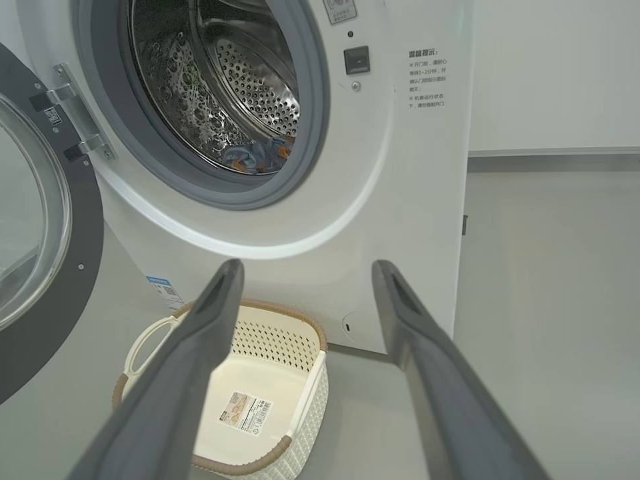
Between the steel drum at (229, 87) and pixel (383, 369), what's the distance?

603 millimeters.

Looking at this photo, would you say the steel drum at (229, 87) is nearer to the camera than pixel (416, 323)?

No.

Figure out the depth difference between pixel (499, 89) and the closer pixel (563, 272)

260 millimeters.

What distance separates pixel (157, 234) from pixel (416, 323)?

528 millimeters.

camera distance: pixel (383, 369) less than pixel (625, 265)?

Yes.

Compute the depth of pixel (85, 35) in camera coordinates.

384 millimeters.

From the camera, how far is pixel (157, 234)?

529 millimeters.

